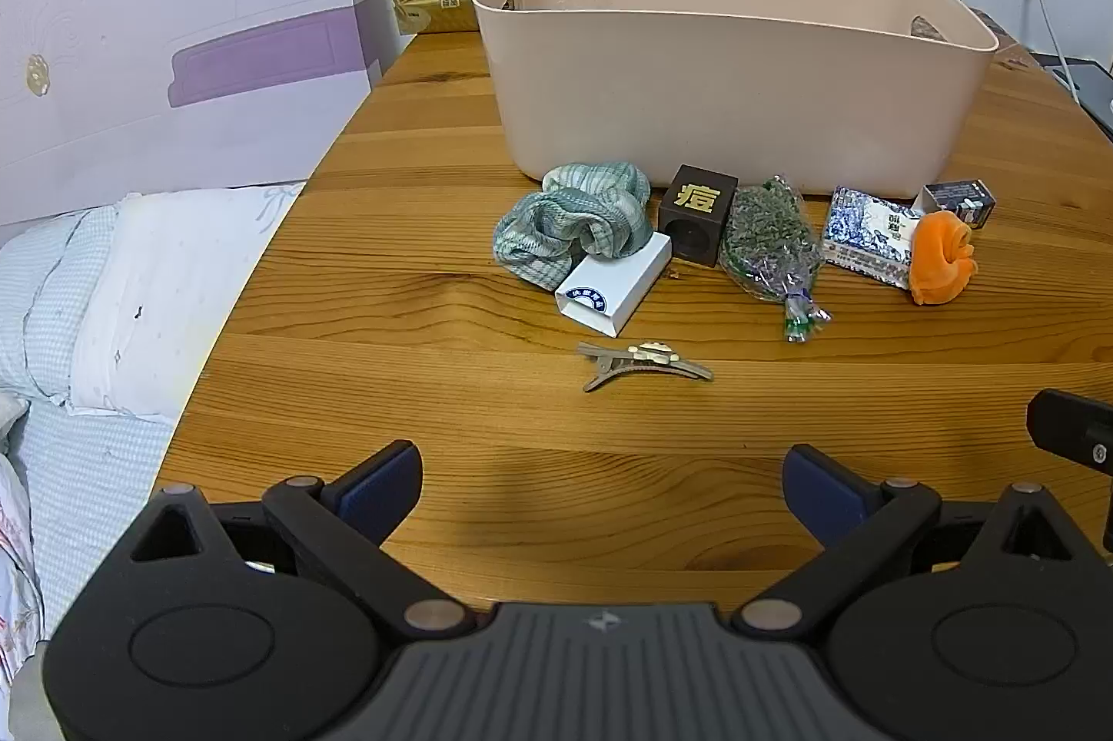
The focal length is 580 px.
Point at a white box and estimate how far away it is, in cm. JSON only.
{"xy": [601, 292], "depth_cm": 26.6}
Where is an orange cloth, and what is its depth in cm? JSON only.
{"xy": [942, 265], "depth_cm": 25.2}
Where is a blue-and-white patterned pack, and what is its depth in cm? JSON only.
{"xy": [865, 233], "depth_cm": 27.8}
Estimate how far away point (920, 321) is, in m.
0.267
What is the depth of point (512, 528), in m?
0.210
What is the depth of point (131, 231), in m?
0.747
